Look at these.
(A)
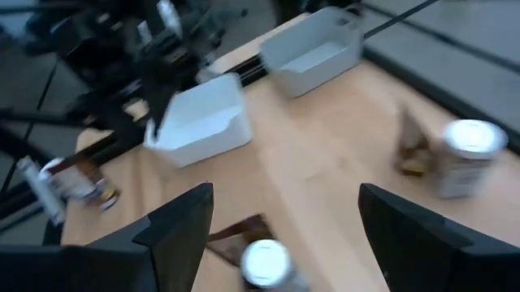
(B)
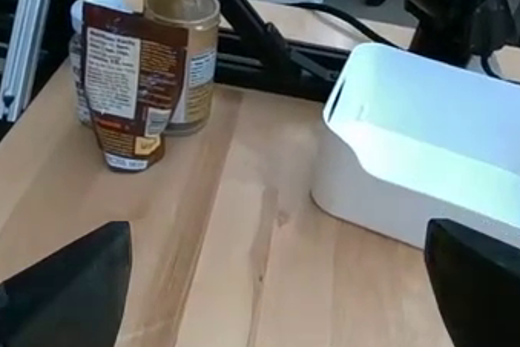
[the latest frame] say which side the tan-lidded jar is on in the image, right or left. Left
